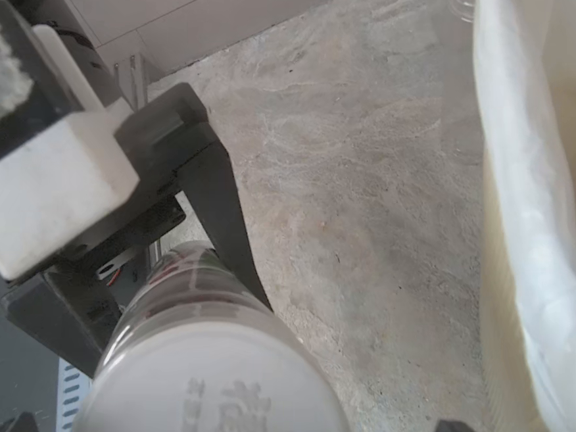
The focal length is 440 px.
Question: At what distance from the camera does the point at (457, 164) appear?
a. 11.7 inches
b. 18.6 inches
c. 7.3 inches
Answer: b

Question: Find the distance between the point at (48, 67) and the point at (298, 70).
a. 5.0 inches
b. 10.3 inches
c. 2.4 inches
d. 21.2 inches
Answer: d

Question: Determine the distance from the point at (57, 408) to the point at (388, 201).
a. 2.9 inches
b. 9.0 inches
c. 5.1 inches
d. 15.6 inches
Answer: d

Question: What's the depth to the point at (298, 70)?
a. 16.5 inches
b. 23.5 inches
Answer: b

Question: What depth does the camera see the point at (49, 177) at?
a. 14.7 inches
b. 30.8 inches
c. 7.0 inches
d. 3.3 inches
Answer: d

Question: What is the Euclidean distance between the point at (49, 177) and the point at (457, 164)?
a. 11.5 inches
b. 17.6 inches
Answer: b

Question: Depth to the point at (388, 201), please.
a. 4.1 inches
b. 8.7 inches
c. 1.9 inches
d. 18.6 inches
Answer: d

Question: Give the depth of the point at (48, 67) relative to the camera.
a. 15.8 inches
b. 34.6 inches
c. 3.3 inches
d. 7.2 inches
Answer: c

